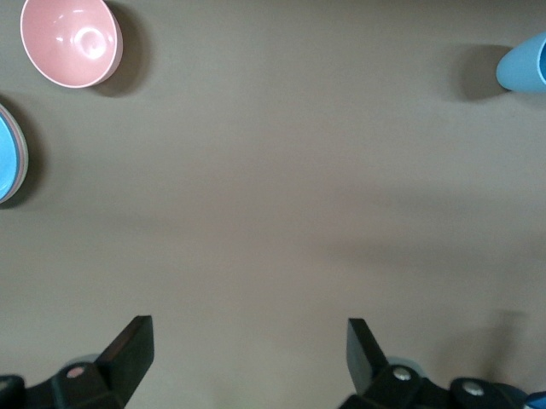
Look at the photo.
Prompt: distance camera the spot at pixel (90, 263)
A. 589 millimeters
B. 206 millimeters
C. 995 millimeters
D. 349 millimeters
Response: A

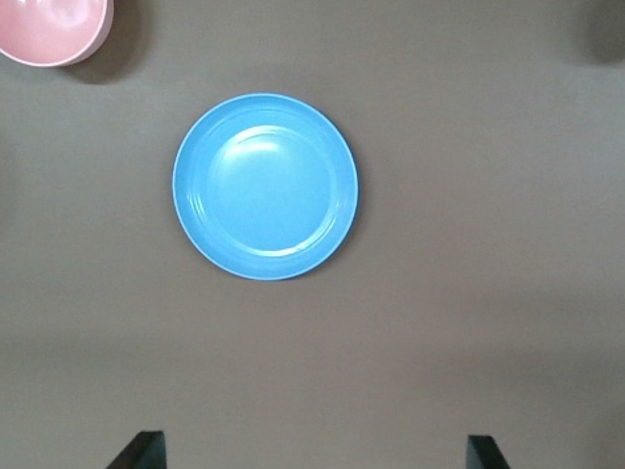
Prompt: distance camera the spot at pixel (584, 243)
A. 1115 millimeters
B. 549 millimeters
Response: B

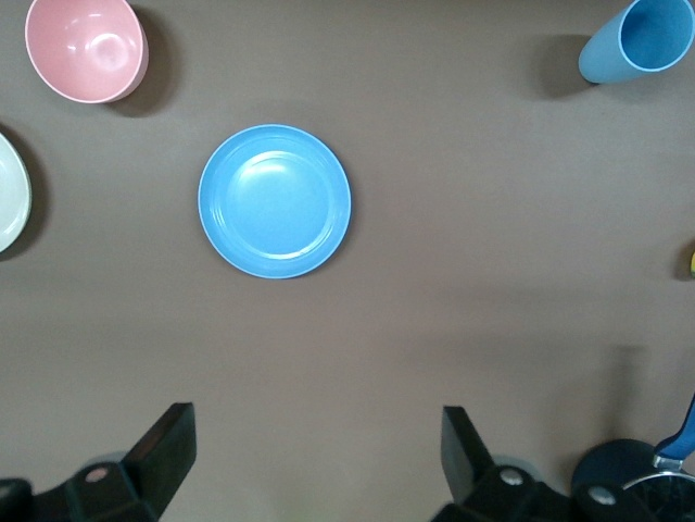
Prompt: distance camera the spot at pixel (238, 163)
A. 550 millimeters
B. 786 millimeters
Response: A

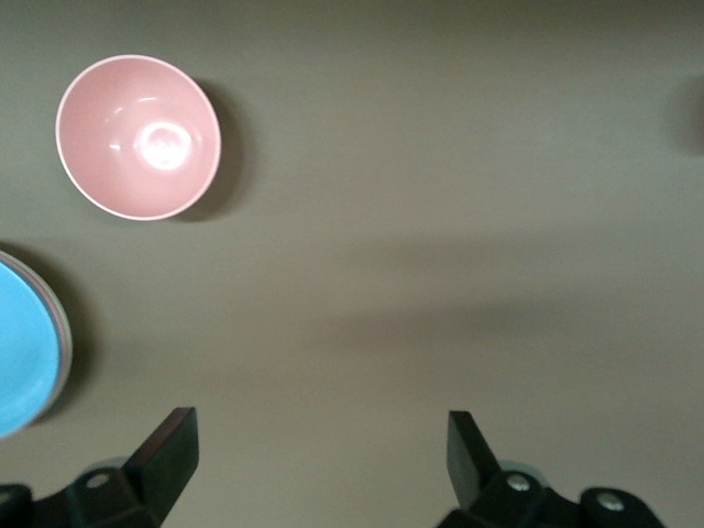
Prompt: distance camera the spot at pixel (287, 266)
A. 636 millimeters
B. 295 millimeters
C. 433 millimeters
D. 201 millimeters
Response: C

